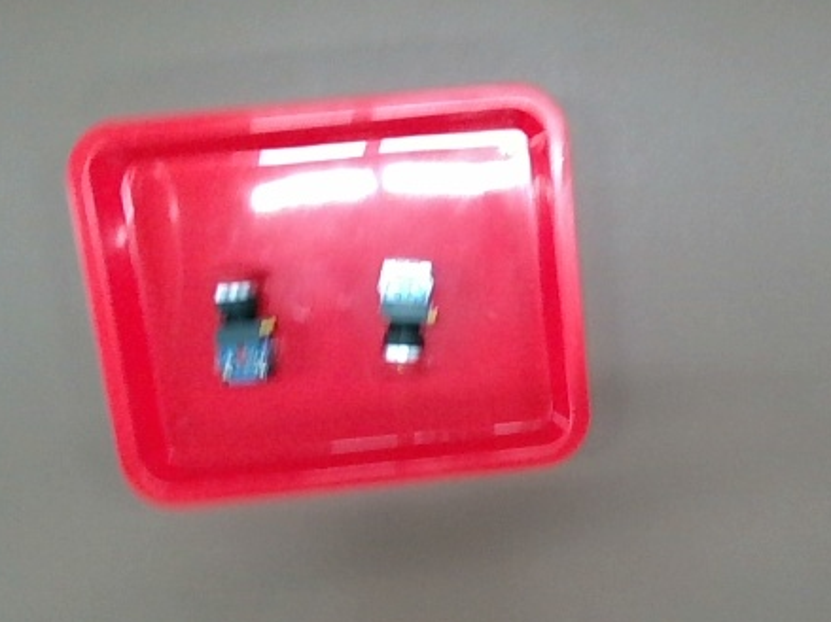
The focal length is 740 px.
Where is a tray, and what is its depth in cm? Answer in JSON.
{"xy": [328, 445], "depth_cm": 54.5}
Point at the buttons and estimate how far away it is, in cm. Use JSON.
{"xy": [247, 335], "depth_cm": 49.6}
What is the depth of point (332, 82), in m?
0.505
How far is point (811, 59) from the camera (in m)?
0.520
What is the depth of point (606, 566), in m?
0.573
